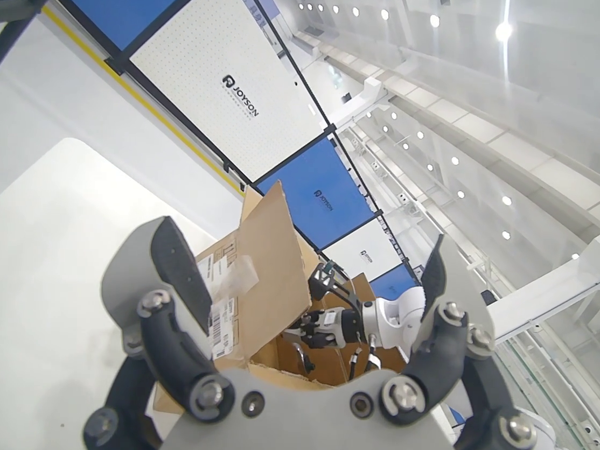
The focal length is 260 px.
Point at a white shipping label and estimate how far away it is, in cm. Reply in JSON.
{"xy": [221, 332], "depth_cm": 33.8}
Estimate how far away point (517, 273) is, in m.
6.368
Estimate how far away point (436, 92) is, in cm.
688.3
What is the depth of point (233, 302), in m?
0.353
